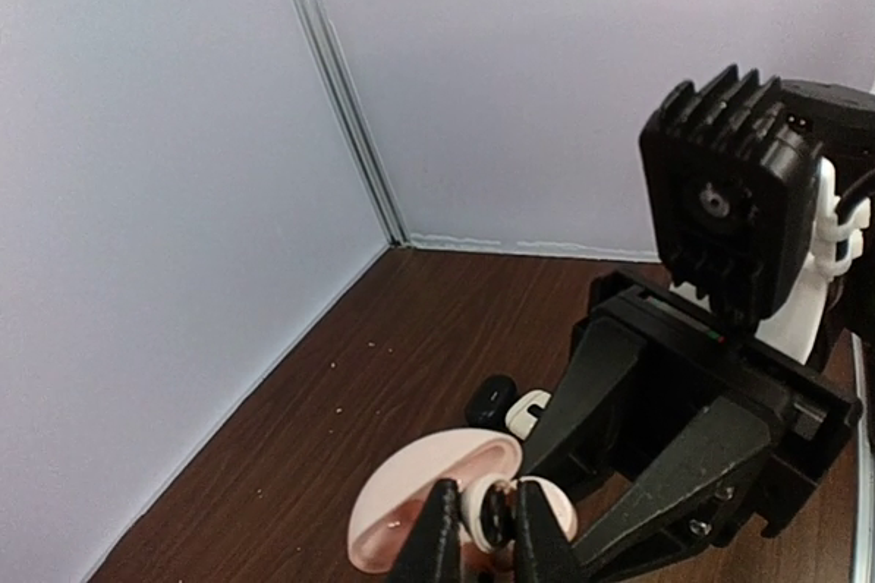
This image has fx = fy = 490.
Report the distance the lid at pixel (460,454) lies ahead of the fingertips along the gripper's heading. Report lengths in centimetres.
That'd be 1.2 centimetres.
